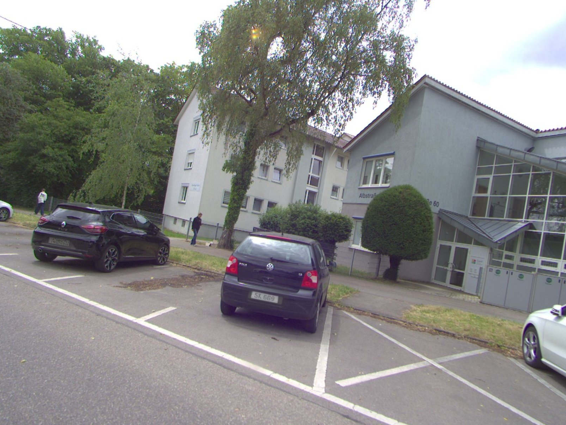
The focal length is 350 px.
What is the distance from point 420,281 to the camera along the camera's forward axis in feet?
56.2

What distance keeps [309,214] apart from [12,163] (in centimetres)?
2380

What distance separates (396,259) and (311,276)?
10.5 metres

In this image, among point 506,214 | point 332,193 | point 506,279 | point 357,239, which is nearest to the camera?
point 506,279

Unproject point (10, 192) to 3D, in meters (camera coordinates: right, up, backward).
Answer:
(-22.32, 1.55, -28.72)

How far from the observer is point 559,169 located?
1508cm

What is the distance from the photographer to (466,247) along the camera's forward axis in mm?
16363

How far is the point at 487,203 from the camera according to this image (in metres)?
19.0

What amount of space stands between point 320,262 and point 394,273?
33.4 feet

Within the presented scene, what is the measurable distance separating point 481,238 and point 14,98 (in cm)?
2684

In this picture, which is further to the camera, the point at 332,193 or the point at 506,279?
the point at 332,193

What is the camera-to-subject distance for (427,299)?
10.6 metres

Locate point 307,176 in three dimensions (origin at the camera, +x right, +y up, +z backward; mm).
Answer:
(2037, 2767, -28283)

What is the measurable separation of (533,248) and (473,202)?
511 centimetres

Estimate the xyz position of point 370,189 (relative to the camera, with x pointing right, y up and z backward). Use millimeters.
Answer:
(4840, 1225, -19371)

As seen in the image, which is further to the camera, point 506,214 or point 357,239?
point 357,239

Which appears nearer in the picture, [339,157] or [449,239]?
[449,239]

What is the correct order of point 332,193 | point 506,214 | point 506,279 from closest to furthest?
point 506,279, point 506,214, point 332,193

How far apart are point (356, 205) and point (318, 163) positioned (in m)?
10.8

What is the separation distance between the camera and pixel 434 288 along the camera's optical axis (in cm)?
1507

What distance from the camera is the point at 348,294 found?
9.42 m

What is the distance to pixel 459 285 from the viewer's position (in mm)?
18296

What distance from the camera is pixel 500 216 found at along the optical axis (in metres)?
19.9
